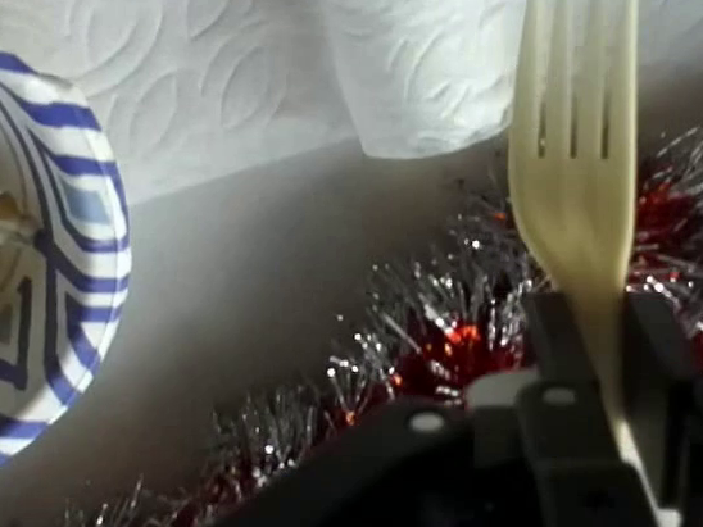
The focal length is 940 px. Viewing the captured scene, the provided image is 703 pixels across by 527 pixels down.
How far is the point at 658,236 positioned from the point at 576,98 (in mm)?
111

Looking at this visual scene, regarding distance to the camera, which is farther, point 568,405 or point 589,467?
point 568,405

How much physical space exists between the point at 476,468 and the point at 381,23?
0.15 meters

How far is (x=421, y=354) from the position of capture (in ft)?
0.89

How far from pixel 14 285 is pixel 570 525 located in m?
0.20

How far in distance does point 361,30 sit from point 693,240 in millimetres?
115

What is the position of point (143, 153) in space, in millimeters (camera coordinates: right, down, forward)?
(-57, -31, 266)

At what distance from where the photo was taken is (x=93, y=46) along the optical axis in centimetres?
25.2

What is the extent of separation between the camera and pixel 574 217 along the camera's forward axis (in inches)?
6.65

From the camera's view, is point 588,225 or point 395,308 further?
point 395,308

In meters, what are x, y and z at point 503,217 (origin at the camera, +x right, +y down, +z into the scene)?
(0.045, -0.014, 0.275)

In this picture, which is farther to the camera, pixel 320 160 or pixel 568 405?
pixel 320 160

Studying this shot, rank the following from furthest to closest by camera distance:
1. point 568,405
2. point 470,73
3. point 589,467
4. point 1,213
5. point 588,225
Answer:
point 1,213, point 470,73, point 588,225, point 568,405, point 589,467

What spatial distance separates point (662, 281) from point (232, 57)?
13.8 centimetres

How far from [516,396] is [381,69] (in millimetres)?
131

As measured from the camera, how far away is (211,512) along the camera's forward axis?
0.29m

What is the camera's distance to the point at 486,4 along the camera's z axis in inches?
9.05

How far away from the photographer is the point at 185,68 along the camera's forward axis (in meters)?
0.26

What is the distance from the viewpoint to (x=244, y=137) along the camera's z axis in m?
0.27

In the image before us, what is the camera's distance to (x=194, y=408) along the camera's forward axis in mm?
303

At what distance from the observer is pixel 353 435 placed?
0.388 ft

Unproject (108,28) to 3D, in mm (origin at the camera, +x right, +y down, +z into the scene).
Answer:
(-63, -62, 251)

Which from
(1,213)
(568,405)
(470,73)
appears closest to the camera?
(568,405)
